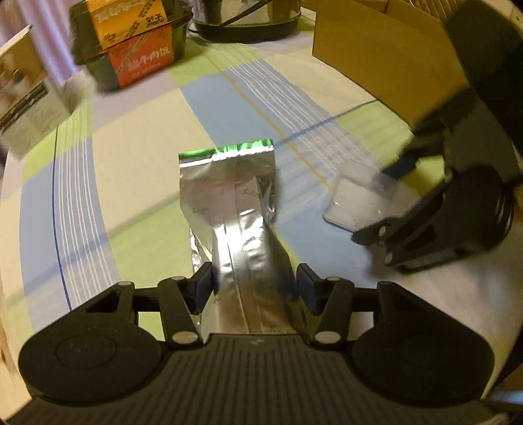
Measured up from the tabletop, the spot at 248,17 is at 6 centimeters.
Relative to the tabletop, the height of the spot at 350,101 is 0 centimeters.
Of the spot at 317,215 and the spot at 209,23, the spot at 317,215 is lower.
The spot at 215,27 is 4 centimeters above the tabletop.
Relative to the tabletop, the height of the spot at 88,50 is 10 centimeters.
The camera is 20 centimeters above the tabletop.
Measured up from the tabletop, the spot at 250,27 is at 4 centimeters.
